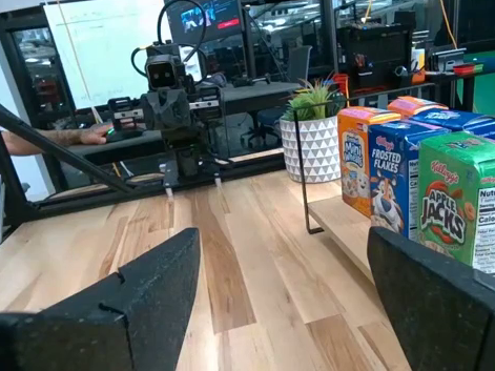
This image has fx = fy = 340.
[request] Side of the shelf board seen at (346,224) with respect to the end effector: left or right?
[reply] right
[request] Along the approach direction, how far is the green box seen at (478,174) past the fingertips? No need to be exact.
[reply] approx. 102 millimeters
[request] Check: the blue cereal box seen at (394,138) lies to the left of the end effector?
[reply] nope
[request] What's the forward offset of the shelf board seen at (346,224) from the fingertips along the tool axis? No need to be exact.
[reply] approx. 275 millimeters
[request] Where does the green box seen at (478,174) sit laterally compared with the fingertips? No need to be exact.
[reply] right 127 millimeters
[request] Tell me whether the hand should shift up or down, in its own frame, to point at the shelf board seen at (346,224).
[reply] down
